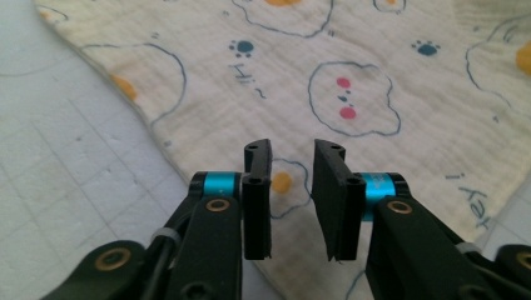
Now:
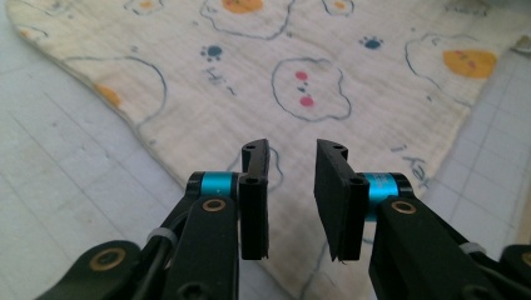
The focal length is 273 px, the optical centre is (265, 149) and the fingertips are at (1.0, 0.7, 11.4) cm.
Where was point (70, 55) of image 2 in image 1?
[88, 43]
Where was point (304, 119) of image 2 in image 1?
[344, 133]
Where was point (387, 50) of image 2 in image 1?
[445, 58]
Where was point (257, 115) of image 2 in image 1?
[288, 124]
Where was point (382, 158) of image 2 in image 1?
[435, 185]
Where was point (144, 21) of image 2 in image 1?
[170, 8]
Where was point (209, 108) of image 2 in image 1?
[233, 109]
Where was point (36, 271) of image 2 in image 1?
out of view
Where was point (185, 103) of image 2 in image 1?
[206, 100]
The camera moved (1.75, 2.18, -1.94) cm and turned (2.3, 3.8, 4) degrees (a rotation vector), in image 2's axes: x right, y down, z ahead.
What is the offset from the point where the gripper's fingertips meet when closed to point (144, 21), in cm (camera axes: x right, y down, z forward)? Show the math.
Match in image 1: (170, 8)
Lens distortion: small
Corrected for the turn = (170, 8) rotated by (-2.3, -3.8, -4) degrees = (142, 26)
Disparity in y = 26 - 21 = 5 px, too small to triangulate
Depth ≈ 20.2 cm
Right of the camera ≈ -9.1 cm
Down from the camera ≈ -9.6 cm
From the fingertips = (right, down, depth) - fingertips = (-9.1, -9.6, 20.2) - (1.0, 0.7, 11.4) = (-10.1, -10.3, 8.8) cm
If I closed now, would that point be between the fingertips? no
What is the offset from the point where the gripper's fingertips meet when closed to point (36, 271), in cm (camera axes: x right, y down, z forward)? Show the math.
Match in image 1: out of view, so can't triangulate
Depth ≈ 10.9 cm
Right of the camera = (x - centre x) · depth / focal length = (36 - 265) · 10.9 / 273 = -9.1 cm
Down from the camera = (y - centre y) · depth / focal length = (271 - 149) · 10.9 / 273 = 4.9 cm
From the fingertips = (right, down, depth) - fingertips = (-9.1, 4.9, 10.9) - (1.0, 0.7, 11.4) = (-10.1, 4.2, -0.5) cm
If I closed now, would that point be between the fingertips? no
